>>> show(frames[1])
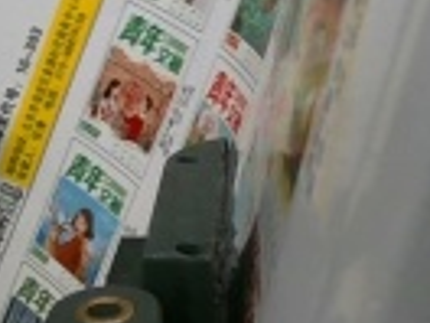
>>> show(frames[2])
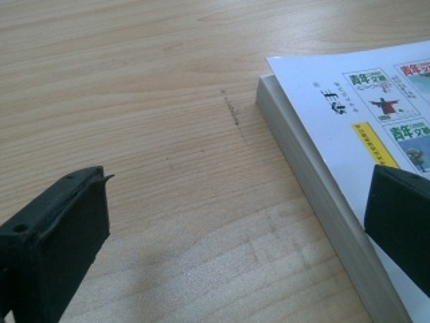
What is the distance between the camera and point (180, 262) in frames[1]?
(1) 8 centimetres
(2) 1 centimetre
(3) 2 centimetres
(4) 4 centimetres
(1)
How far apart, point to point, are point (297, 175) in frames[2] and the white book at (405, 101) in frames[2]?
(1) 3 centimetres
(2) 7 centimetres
(2)
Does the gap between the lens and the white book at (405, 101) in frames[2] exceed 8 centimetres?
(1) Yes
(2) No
(1)
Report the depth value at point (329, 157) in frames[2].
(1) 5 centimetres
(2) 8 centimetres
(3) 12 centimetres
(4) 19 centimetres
(3)
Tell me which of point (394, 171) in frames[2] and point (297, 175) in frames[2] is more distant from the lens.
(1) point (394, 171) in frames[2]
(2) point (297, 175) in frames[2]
(2)
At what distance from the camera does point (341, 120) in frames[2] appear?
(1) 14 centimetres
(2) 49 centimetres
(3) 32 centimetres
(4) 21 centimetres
(1)
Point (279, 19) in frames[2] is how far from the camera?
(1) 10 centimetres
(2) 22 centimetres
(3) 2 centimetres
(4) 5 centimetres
(2)
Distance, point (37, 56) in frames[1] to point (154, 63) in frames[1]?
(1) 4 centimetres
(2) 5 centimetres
(1)
